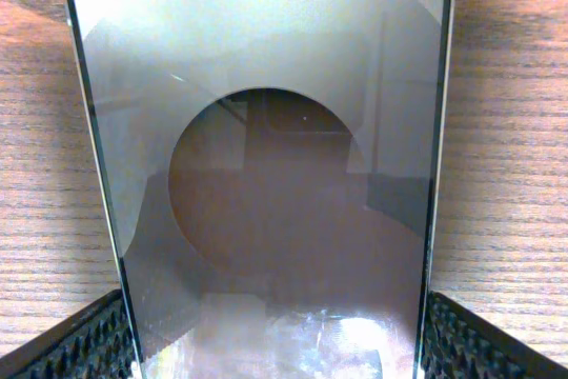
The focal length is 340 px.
gripper centering move for the phone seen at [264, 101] (cm; positive means right and up) = (-0.4, 5.7)
